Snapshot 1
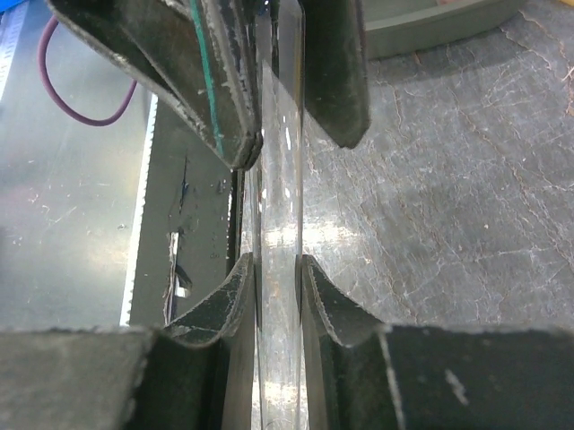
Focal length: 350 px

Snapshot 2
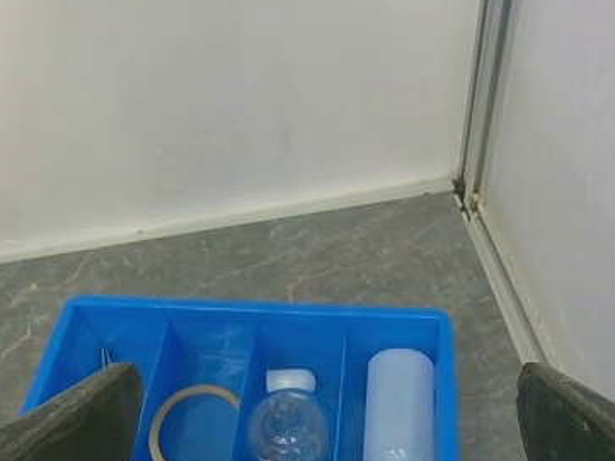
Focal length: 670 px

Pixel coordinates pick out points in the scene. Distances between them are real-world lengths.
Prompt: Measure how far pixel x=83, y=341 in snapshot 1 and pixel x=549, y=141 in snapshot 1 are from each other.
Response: Around 0.341 metres

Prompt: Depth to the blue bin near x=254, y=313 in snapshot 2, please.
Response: Around 0.587 metres

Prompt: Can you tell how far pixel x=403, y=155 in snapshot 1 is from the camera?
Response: Around 0.317 metres

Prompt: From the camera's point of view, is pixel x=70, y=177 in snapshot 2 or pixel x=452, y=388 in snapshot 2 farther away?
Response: Pixel x=70, y=177 in snapshot 2

